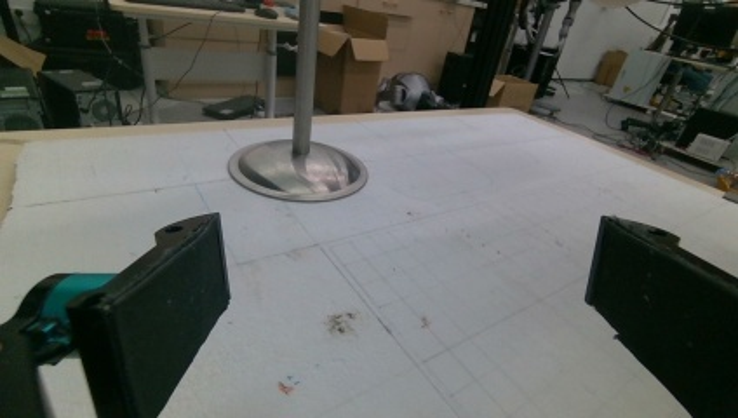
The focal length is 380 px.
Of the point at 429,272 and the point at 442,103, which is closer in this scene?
the point at 429,272

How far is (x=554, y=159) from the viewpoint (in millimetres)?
583

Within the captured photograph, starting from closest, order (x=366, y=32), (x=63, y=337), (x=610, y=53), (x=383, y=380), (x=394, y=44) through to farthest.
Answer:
1. (x=63, y=337)
2. (x=383, y=380)
3. (x=366, y=32)
4. (x=394, y=44)
5. (x=610, y=53)

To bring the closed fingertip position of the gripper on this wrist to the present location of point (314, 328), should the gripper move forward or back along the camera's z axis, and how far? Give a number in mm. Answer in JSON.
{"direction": "forward", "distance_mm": 120}

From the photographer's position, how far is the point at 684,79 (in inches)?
136.18

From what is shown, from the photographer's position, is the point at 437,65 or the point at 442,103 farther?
the point at 437,65

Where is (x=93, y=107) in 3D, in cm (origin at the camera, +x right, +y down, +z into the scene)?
(-104.7, -38.6, 141.9)

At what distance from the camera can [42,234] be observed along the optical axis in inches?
10.54

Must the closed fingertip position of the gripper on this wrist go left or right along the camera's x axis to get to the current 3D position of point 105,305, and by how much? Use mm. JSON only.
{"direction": "left", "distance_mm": 48}

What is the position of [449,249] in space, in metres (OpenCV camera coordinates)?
(0.070, 0.036, 0.330)

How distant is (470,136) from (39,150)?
1.804 ft

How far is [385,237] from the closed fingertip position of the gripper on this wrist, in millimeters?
218

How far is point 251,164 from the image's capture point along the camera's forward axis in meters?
0.396

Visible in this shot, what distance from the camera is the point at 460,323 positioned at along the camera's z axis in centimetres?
25.7

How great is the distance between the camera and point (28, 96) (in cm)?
120.7

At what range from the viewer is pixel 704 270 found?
0.212 ft

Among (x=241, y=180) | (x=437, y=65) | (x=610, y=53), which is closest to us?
(x=241, y=180)

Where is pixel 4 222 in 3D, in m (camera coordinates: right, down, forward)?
(-0.267, 0.010, 0.274)

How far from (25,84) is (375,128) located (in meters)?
1.419

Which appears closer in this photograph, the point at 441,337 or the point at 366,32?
the point at 441,337

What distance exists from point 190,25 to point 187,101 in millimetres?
510

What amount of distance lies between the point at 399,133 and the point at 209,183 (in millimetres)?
305

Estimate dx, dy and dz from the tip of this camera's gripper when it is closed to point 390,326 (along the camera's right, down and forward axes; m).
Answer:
(0.004, 0.069, 0.132)

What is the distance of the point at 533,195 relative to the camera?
452 millimetres

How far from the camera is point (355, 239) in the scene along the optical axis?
322mm

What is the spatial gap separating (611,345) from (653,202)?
33.0 cm

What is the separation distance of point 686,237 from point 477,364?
35.7 cm
